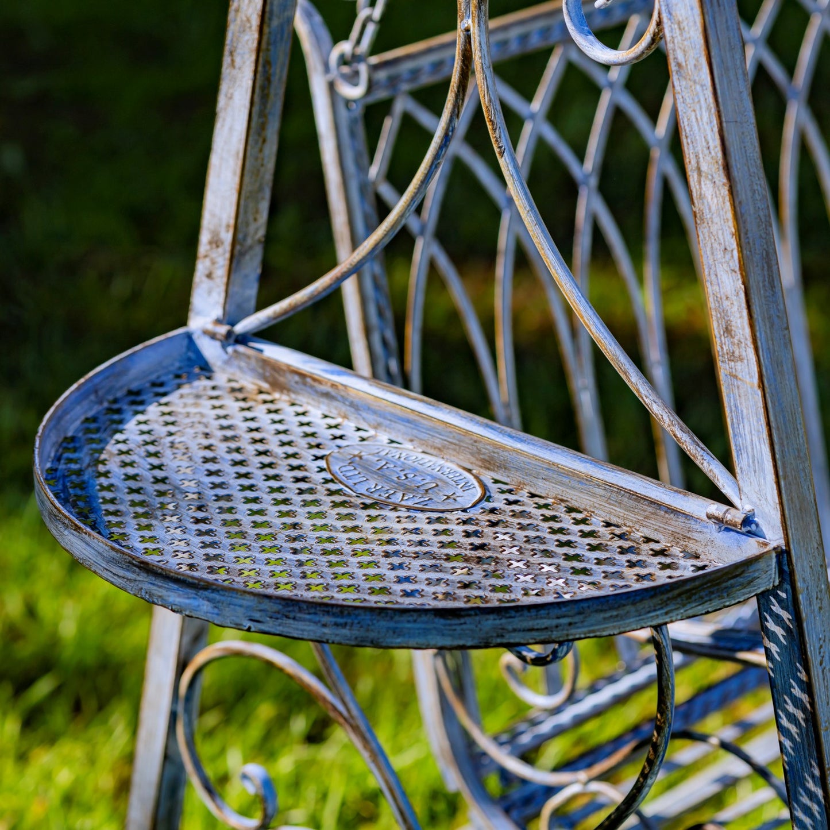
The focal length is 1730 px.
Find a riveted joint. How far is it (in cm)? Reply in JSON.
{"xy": [734, 518], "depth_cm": 84.7}
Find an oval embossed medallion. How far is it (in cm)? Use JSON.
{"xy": [403, 478], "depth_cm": 92.9}
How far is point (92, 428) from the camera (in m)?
0.98
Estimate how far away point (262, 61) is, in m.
1.03
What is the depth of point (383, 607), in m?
0.79
